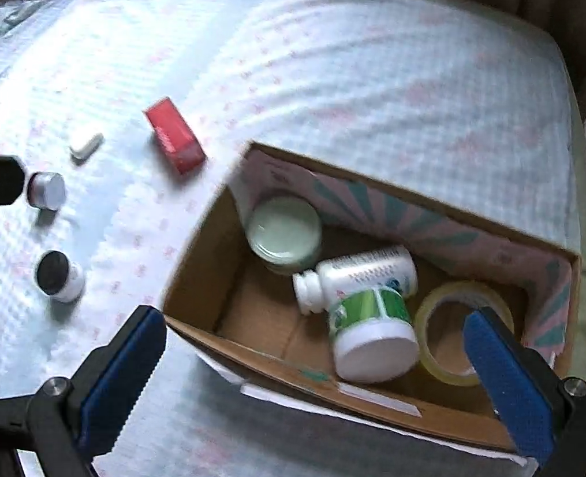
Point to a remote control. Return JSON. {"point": null}
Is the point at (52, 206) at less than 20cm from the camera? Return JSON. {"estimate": false}
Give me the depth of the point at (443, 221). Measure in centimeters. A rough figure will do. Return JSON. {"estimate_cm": 27}
